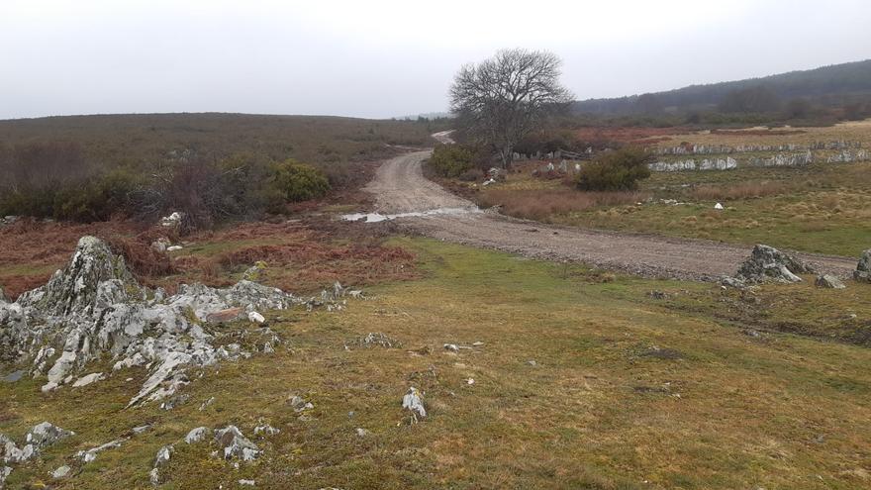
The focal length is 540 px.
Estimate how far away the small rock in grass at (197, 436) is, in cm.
715.6
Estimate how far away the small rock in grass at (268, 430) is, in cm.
741.4
